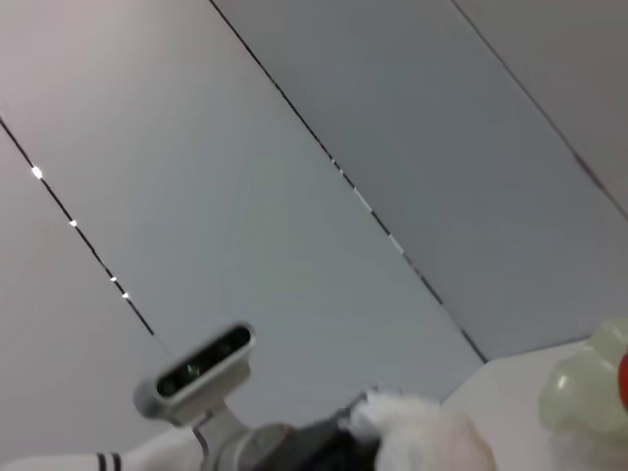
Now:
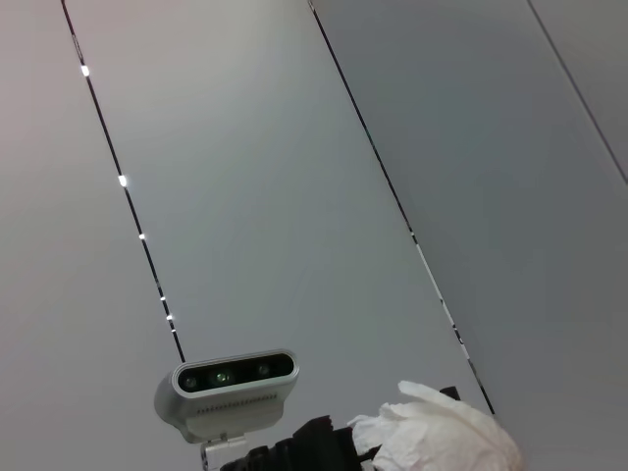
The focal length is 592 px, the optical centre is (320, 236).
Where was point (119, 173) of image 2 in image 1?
[30, 165]
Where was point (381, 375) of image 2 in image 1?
[333, 293]
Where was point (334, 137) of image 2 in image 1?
[234, 86]
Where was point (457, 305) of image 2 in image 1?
[385, 214]
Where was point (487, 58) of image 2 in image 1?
out of view
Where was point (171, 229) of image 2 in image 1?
[100, 210]
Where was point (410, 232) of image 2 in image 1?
[328, 158]
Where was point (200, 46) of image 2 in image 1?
[78, 24]
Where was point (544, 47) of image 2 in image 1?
out of view
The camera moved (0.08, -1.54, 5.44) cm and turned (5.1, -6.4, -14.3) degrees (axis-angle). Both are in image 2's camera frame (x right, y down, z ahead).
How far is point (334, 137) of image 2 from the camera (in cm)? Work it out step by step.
Same point in image 1: (234, 86)
Lens distortion: small
Without the rotation = (234, 86) rotated by (-5.1, 6.4, 14.3) degrees = (333, 133)
Disparity in y = 133 - 137 = -4 px, too small to triangulate
Depth ≈ 100.6 cm
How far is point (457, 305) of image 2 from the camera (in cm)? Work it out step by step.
Same point in image 1: (385, 214)
Lens distortion: small
Without the rotation = (385, 214) rotated by (-5.1, 6.4, 14.3) degrees = (449, 292)
Disparity in y = 292 - 305 = -13 px
Pixels from centre = 292 - 236 = 56 px
Depth = (focal length * move down - pixels from centre * move ahead) / disparity = (592 * (-1.54) - 56 * 5.44) / (-13) = (-911.68 - 304.64) / (-13) = -1216.32 / (-13) = 93.6 cm
